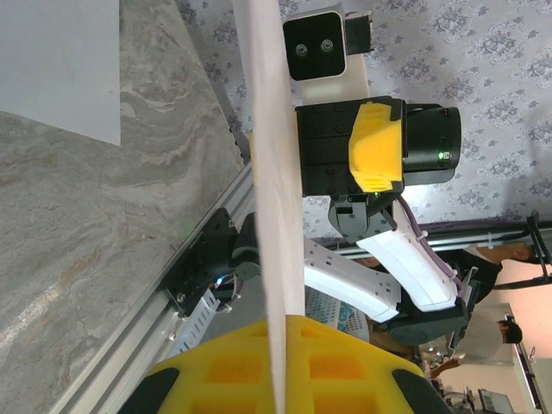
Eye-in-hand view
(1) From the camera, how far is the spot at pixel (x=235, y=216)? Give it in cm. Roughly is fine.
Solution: 65 cm
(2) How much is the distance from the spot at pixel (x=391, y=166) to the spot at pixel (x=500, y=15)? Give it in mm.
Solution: 535 mm
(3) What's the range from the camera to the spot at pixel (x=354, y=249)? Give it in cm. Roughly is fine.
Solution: 75 cm
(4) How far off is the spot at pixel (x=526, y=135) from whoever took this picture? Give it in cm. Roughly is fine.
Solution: 62 cm
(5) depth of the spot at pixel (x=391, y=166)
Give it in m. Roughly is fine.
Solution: 0.18 m
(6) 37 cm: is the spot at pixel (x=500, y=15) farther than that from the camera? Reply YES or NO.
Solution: YES
